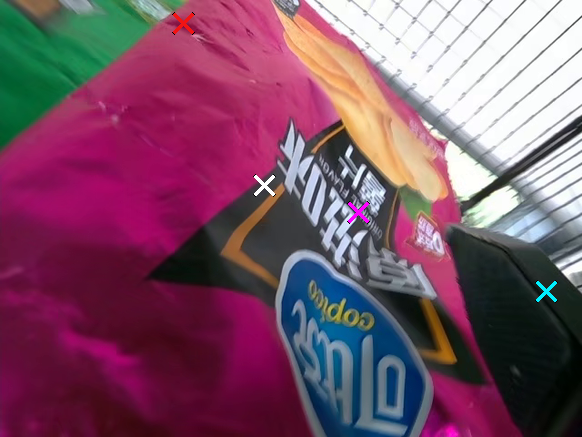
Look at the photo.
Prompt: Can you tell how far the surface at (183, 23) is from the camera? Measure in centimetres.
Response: 11.3 centimeters.

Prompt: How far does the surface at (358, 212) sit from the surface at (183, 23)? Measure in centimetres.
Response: 8.4 centimeters.

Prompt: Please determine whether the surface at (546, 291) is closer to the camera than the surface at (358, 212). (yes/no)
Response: Yes.

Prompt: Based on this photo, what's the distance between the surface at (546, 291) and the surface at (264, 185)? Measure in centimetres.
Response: 6.5 centimeters.

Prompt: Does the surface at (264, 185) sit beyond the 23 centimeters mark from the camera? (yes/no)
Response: No.

